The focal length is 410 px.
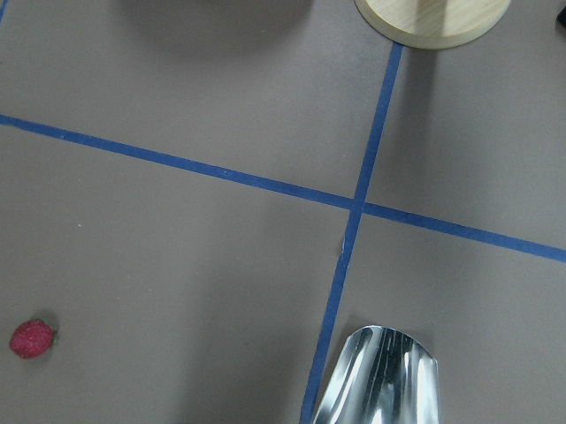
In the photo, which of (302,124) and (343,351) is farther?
(302,124)

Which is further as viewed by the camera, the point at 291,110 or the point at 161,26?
the point at 161,26

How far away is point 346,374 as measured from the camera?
319mm

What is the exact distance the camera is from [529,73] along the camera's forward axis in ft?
1.186

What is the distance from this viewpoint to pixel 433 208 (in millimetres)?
350

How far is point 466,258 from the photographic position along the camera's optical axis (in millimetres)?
340

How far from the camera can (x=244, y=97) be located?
38.1cm

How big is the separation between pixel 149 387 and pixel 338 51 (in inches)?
13.45

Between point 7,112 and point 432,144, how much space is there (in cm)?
40.6

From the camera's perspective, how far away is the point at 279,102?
0.377 m

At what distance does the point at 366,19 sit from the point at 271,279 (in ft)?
0.836

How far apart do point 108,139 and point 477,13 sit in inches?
13.98

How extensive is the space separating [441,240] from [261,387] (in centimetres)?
19.4

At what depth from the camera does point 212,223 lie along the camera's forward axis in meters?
0.364

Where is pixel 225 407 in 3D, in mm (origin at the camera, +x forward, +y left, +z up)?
(338, 48, -163)

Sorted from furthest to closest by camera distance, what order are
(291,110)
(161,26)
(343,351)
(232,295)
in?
(161,26) → (291,110) → (232,295) → (343,351)

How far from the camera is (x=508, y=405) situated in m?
0.320

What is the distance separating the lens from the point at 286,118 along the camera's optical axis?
1.227ft

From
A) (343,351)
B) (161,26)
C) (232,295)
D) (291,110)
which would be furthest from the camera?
(161,26)

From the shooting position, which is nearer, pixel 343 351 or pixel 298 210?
pixel 343 351

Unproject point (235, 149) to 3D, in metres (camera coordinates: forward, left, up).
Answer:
(0.373, 0.044, 0.056)

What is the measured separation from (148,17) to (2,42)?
15.4cm

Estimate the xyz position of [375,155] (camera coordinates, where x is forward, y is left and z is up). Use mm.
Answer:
(361, -81, 49)
